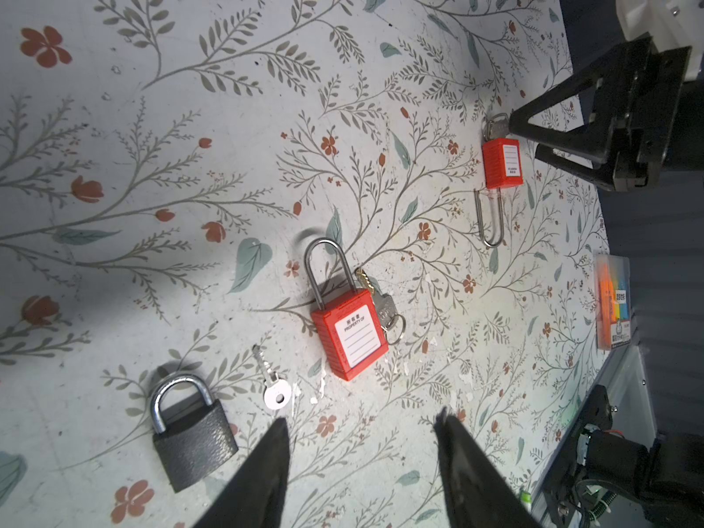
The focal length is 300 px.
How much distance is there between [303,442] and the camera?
0.638 ft

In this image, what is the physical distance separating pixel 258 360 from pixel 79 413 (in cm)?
8.0

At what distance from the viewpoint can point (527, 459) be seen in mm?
332

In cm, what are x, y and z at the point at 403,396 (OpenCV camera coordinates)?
(4.3, 10.1, 24.0)

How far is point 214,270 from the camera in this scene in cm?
17.2

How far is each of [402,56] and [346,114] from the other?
0.09 meters

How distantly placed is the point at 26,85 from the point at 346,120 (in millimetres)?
166

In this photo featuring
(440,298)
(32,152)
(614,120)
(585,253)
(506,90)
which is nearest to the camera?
(32,152)

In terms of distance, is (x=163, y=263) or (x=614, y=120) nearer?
(x=163, y=263)

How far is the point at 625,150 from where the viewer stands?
0.22 meters

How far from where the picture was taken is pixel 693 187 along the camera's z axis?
0.43 meters

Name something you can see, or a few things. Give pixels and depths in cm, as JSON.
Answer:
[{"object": "small key", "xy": [272, 383], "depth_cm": 18.5}, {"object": "grey padlock", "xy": [193, 438], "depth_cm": 15.1}]

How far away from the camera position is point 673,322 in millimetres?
508

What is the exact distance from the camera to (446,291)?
0.27 meters

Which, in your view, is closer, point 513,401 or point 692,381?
point 513,401

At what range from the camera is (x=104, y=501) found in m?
0.14

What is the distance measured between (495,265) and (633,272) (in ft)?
1.39

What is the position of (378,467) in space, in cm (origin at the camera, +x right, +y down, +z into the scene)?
(2.0, 14.4, 22.4)
